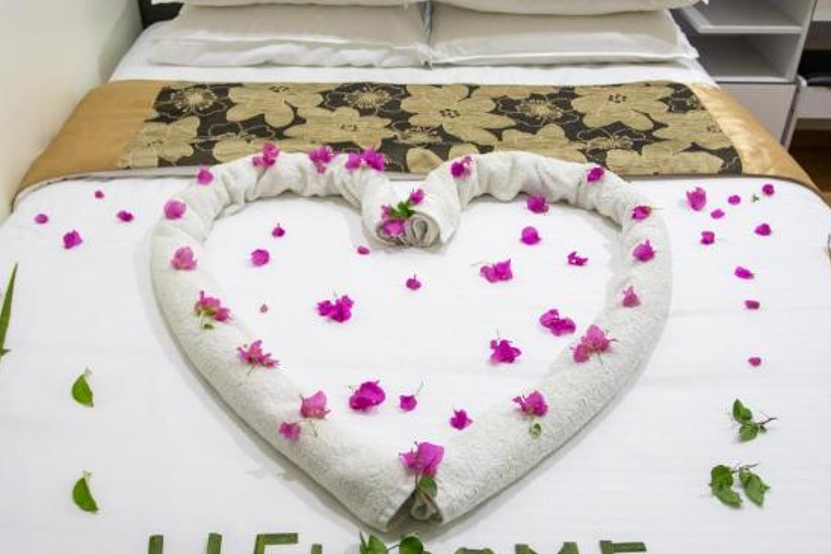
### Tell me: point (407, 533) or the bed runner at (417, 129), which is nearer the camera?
point (407, 533)

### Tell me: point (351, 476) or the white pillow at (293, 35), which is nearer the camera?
point (351, 476)

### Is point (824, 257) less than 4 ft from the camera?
no

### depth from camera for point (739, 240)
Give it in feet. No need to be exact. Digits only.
6

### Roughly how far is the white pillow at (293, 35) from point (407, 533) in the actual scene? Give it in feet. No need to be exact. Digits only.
5

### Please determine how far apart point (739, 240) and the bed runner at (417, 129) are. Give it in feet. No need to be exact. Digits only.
2

